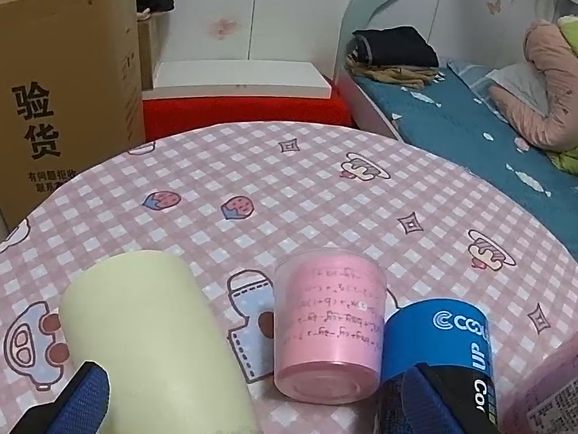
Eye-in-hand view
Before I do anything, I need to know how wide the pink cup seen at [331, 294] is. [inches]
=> 2
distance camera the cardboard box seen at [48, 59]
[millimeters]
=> 746
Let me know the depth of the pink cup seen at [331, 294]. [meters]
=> 0.20
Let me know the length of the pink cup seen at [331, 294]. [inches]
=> 3
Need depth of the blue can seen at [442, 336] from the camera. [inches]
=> 7
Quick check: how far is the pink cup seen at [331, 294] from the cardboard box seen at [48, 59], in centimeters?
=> 89
